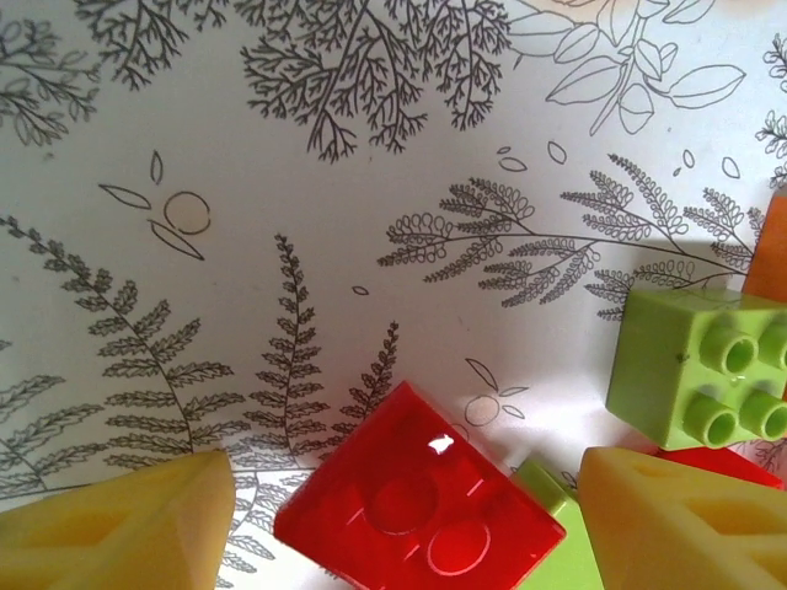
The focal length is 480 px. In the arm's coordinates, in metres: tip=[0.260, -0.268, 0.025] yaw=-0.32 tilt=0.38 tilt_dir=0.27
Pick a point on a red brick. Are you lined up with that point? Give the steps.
Red brick: pixel (418, 510)
Spot straight below the gripper: (406, 470)
Error right in the image ≈ -0.002 m
Error up in the image ≈ -0.001 m
Image right, in the arm's axes = (cos(yaw), sin(yaw)) = (cos(-0.32), sin(-0.32)) = (0.949, -0.315)
Image up, in the arm's axes = (-sin(yaw), cos(yaw)) = (0.315, 0.949)
Move = error right × image right + error up × image up = -0.002 × (0.949, -0.315) + (-0.001) × (0.315, 0.949) = (-0.002, 0.000) m
New position = tip + move = (0.260, -0.268) + (-0.002, 0.000) = (0.258, -0.268) m
Distance to move = √((-0.002)² + 0.000²) = 0.002 m
Lined up (within 0.02 m)? 0.002 < 0.02, so yes
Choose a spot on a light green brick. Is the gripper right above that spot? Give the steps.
Light green brick: pixel (695, 369)
Spot straight below the gripper: (406, 470)
Error right in the image ≈ 0.060 m
Error up in the image ≈ 0.016 m
Image right, in the arm's axes = (cos(yaw), sin(yaw)) = (cos(-0.32), sin(-0.32)) = (0.949, -0.315)
Image up, in the arm's axes = (-sin(yaw), cos(yaw)) = (0.315, 0.949)
Move = error right × image right + error up × image up = 0.060 × (0.949, -0.315) + 0.016 × (0.315, 0.949) = (0.062, -0.004) m
New position = tip + move = (0.260, -0.268) + (0.062, -0.004) = (0.322, -0.272) m
Distance to move = √(0.062² + (-0.004)²) = 0.062 m
Lined up (within 0.02 m)? 0.062 ≥ 0.02, so no
